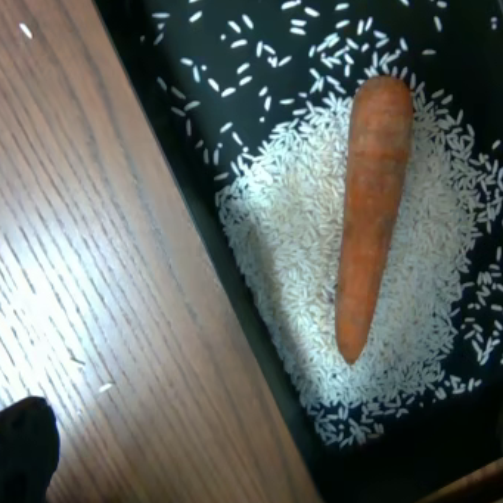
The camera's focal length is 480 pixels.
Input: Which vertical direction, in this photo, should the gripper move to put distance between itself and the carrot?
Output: down
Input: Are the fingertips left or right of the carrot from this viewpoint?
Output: left
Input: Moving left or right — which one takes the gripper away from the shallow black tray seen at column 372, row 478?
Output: left
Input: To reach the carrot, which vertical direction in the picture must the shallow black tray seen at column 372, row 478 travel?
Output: up
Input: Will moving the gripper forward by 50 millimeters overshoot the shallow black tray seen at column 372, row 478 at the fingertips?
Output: No.
